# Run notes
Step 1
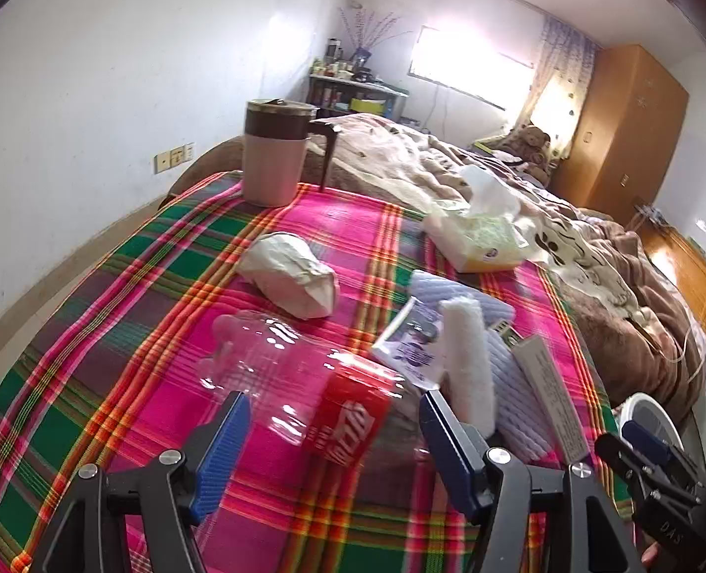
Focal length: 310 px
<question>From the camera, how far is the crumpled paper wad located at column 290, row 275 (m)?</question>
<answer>0.224</answer>
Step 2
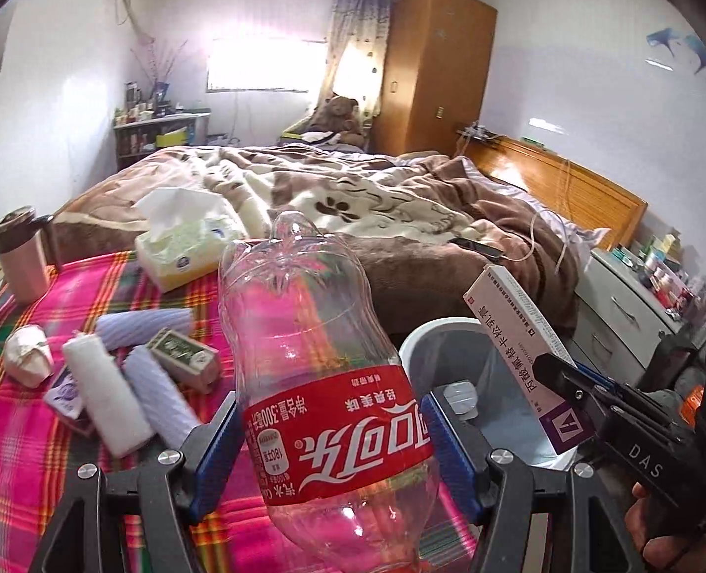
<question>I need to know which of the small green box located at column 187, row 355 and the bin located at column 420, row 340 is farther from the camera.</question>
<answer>bin</answer>
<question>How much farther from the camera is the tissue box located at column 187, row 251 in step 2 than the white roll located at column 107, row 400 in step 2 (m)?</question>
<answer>0.180</answer>
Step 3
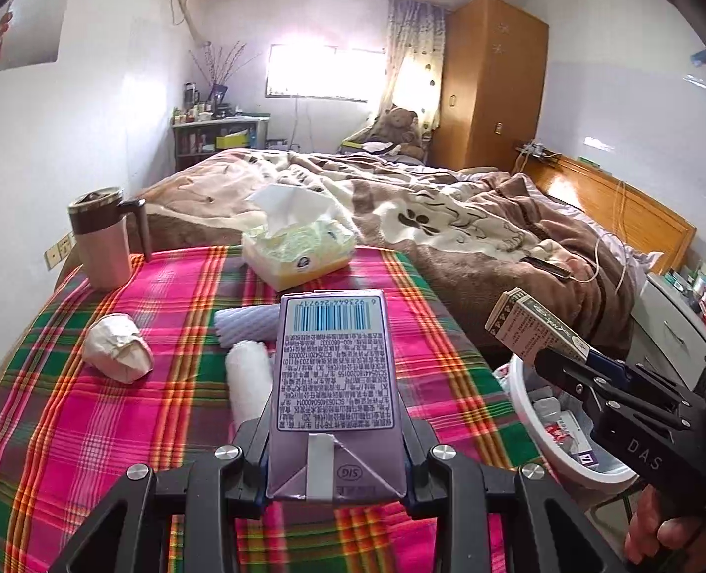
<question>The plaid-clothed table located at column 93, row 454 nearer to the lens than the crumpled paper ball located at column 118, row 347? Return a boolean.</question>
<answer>true</answer>
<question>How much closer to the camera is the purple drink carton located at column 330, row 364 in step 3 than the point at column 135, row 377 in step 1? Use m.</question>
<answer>0.068</answer>
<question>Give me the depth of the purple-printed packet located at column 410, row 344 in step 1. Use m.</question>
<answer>0.198</answer>
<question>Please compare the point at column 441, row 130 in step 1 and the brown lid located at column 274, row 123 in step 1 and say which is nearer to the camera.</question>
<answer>brown lid located at column 274, row 123 in step 1</answer>
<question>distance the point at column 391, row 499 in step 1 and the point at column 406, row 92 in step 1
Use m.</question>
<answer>2.771</answer>
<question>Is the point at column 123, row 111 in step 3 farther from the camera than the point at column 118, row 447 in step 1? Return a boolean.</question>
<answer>true</answer>
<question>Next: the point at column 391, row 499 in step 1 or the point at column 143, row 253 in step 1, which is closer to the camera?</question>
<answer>point at column 391, row 499 in step 1</answer>
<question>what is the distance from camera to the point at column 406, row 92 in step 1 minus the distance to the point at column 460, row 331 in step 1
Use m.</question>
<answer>2.032</answer>
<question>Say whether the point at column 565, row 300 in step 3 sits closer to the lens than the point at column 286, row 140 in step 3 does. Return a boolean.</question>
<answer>true</answer>
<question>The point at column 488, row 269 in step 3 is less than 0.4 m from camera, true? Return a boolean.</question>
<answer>false</answer>
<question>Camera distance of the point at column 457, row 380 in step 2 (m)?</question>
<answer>0.429</answer>
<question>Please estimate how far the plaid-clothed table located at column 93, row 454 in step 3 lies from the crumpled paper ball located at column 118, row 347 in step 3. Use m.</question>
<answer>0.098</answer>
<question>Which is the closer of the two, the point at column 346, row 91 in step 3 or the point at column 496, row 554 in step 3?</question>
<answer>point at column 496, row 554 in step 3</answer>
